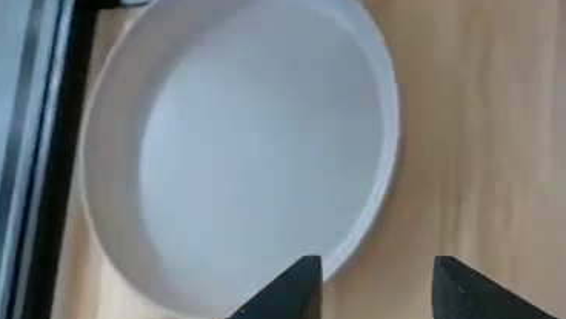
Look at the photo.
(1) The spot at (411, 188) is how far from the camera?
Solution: ~225 mm
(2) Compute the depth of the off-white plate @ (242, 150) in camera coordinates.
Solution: ~273 mm
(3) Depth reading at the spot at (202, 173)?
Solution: ~283 mm
